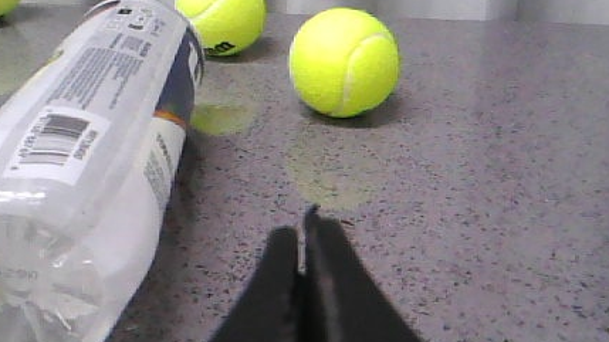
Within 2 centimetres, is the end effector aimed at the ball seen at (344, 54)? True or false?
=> false
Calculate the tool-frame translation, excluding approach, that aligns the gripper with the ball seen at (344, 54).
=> right: 24 millimetres, then down: 52 millimetres
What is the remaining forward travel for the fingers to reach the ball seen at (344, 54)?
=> roughly 278 millimetres
